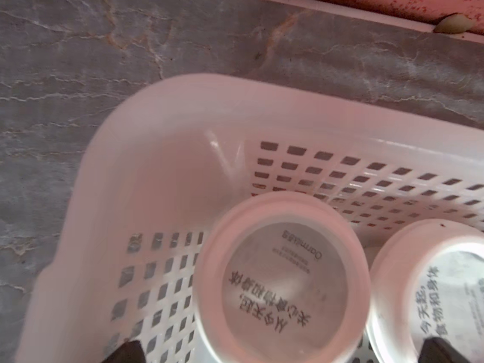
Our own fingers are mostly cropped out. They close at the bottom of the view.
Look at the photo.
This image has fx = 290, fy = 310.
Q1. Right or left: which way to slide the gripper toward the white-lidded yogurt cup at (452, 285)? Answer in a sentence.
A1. In the photo, the white-lidded yogurt cup at (452, 285) is found to the right of the gripper.

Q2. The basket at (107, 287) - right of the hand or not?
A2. no

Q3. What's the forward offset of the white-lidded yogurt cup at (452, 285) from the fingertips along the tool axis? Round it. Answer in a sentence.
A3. Measured along the approach axis, the fingertips are short of the white-lidded yogurt cup at (452, 285) by 3 cm.

